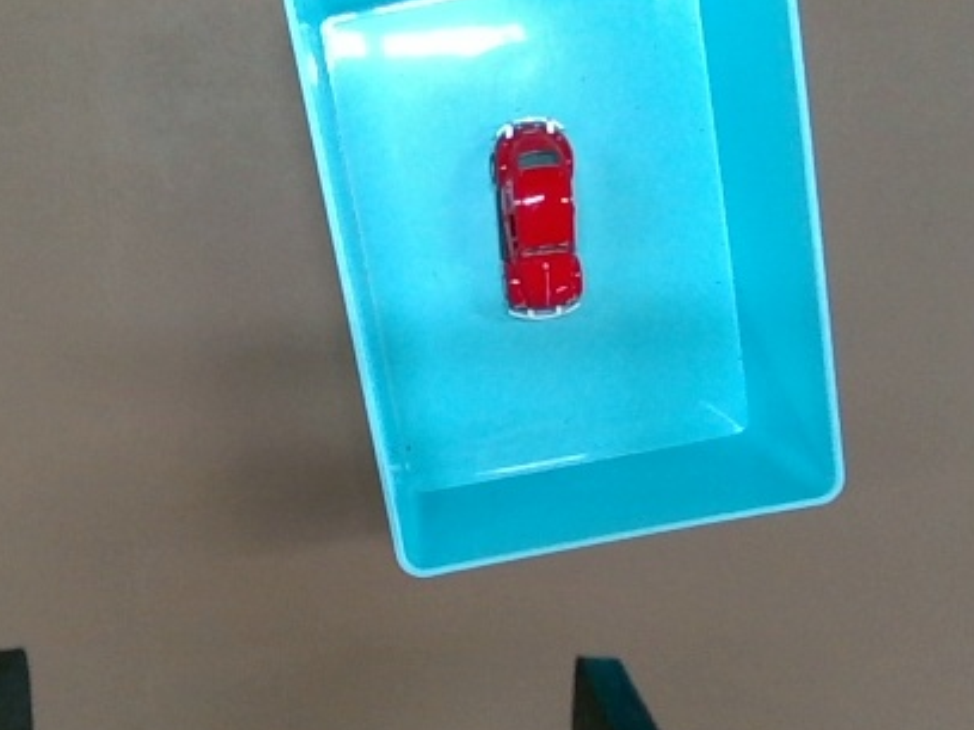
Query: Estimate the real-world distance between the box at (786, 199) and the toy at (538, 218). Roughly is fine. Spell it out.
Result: thirteen centimetres
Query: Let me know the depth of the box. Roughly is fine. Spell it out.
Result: forty-seven centimetres
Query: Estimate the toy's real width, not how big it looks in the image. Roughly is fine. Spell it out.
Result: four centimetres
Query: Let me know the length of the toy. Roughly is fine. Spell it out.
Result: eleven centimetres
